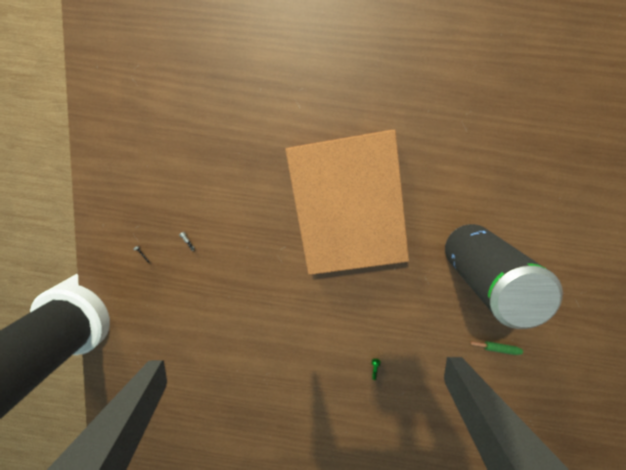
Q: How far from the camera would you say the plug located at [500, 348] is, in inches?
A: Around 16.7 inches.
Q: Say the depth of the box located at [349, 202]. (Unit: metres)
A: Roughly 0.370 metres.
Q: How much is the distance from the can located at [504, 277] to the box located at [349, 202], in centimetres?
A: ~15.8 centimetres
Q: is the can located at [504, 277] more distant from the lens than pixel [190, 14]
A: nope
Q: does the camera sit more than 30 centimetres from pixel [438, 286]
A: yep
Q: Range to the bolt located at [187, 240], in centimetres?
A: It's roughly 41.7 centimetres from the lens.
